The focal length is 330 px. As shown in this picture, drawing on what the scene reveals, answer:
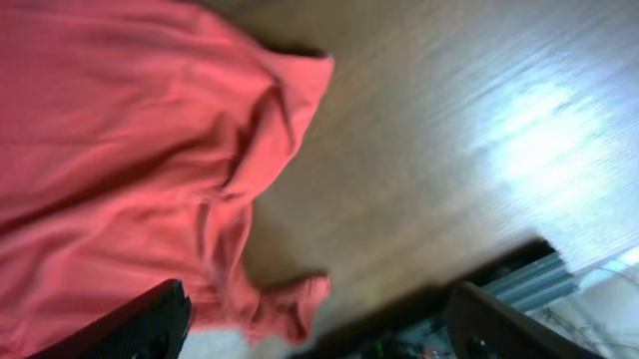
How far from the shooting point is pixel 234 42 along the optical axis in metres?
0.26

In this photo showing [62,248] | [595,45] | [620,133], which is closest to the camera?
[595,45]

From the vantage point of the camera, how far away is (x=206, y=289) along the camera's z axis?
367 mm

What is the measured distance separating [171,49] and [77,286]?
1.003 ft

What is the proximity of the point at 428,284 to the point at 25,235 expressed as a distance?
444mm

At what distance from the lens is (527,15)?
0.808 ft

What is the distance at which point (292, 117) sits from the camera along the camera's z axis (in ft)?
0.94

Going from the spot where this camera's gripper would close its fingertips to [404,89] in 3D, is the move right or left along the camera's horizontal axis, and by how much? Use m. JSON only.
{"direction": "right", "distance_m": 0.075}

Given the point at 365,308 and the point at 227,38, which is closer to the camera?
the point at 227,38

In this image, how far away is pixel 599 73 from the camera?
0.856 ft

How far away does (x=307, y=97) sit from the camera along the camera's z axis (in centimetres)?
27.8

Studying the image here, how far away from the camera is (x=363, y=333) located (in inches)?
15.46

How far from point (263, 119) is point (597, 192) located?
1.053 ft

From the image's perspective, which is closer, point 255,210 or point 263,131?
point 263,131

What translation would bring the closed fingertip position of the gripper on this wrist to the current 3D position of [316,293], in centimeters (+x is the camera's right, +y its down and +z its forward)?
(0.0, 9.6, 27.2)

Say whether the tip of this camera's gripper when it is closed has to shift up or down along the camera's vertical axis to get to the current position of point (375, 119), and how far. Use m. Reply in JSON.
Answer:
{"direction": "up", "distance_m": 0.087}

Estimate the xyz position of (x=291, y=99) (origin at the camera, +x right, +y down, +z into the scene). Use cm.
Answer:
(-2.2, -6.8, 27.9)

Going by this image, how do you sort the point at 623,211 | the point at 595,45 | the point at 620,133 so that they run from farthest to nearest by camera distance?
the point at 623,211 → the point at 620,133 → the point at 595,45

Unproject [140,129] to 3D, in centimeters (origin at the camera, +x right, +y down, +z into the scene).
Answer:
(-16.2, -4.5, 29.7)

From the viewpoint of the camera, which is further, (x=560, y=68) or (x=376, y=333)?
(x=376, y=333)

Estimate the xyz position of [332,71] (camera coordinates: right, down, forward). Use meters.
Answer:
(0.014, -0.089, 0.269)

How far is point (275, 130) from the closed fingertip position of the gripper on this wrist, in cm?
21.5

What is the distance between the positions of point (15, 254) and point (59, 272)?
0.156ft

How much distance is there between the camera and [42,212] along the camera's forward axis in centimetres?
33.6

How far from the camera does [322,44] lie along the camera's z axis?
262mm

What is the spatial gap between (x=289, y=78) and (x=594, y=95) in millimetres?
256

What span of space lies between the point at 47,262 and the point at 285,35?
1.197 ft
